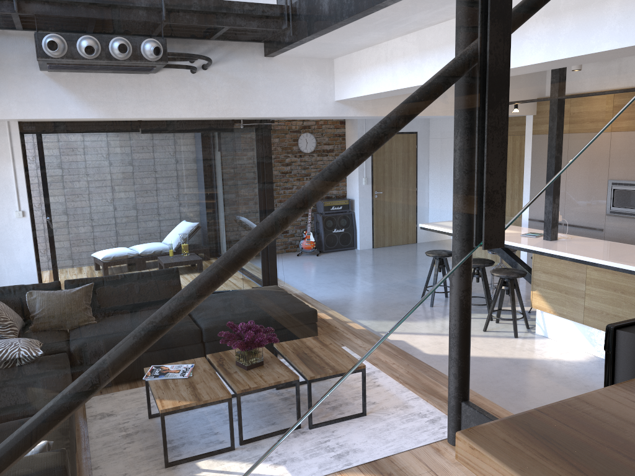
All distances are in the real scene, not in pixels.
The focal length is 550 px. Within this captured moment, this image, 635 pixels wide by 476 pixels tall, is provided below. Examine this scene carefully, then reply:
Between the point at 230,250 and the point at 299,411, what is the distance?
17cm

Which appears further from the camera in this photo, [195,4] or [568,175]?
[568,175]

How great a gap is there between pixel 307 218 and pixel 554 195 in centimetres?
563

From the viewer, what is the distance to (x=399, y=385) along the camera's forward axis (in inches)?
157

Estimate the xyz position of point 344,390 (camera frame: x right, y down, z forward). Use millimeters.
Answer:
(194, 1035, 3956)

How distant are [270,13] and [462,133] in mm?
219

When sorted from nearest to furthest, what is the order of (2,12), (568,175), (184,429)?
(2,12)
(184,429)
(568,175)

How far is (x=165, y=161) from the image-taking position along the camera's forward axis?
16.8 inches

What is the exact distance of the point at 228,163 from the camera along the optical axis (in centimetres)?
45

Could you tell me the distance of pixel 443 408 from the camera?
366cm

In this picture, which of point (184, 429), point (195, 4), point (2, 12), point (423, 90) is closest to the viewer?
point (2, 12)

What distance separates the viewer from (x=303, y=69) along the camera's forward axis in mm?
463

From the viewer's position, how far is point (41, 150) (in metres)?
0.39

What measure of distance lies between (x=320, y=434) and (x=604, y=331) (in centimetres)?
295

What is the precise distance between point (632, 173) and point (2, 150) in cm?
702

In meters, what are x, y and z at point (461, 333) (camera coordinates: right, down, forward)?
(0.16, 0.10, 0.63)

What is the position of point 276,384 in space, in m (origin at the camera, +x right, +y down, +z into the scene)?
(-0.04, 0.13, 0.50)

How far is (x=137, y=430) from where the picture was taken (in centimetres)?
45

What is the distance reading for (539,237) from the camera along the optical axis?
584cm

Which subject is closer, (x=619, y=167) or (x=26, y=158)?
(x=26, y=158)

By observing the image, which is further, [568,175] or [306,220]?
[568,175]

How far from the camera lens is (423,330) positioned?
576cm

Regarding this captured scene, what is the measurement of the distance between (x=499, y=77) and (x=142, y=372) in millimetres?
431
